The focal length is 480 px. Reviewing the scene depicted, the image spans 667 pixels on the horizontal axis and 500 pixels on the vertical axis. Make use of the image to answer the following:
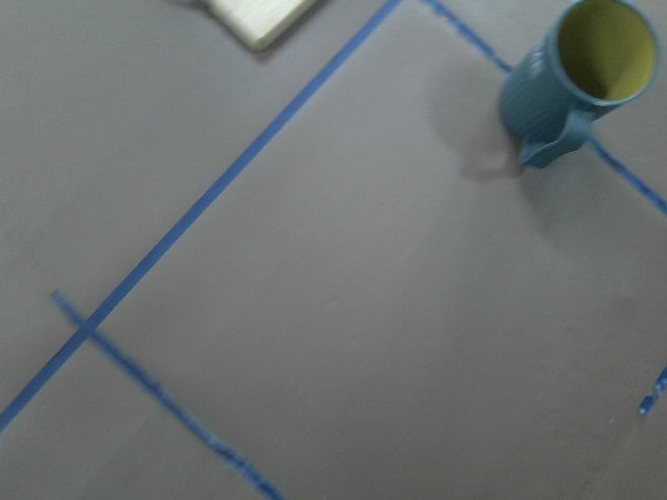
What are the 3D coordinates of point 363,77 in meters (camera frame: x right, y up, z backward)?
(0.026, 0.154, -0.426)

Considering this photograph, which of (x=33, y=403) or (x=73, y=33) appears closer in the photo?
(x=33, y=403)

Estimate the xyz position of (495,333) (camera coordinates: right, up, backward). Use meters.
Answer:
(0.136, -0.068, -0.408)

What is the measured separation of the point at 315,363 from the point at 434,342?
0.100 m

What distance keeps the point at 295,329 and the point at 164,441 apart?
0.430 ft

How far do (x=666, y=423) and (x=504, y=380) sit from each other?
148 mm

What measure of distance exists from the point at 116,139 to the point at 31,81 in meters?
0.085

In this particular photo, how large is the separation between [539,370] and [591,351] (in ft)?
0.164

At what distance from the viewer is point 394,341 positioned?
15.72 inches

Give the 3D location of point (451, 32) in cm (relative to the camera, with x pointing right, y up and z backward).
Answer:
(10.7, 20.0, -43.9)

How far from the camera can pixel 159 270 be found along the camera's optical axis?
0.389 meters

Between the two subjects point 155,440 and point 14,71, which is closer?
point 155,440

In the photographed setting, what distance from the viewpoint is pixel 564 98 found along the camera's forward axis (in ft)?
1.152

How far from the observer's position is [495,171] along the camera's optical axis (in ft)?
1.399

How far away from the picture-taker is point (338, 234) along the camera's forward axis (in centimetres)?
40.6

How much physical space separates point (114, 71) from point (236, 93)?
0.103 meters

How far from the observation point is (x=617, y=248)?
428 millimetres

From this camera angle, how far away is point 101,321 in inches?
14.96

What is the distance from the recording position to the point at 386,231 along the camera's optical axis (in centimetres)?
41.1

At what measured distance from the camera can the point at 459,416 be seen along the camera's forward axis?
1.301ft
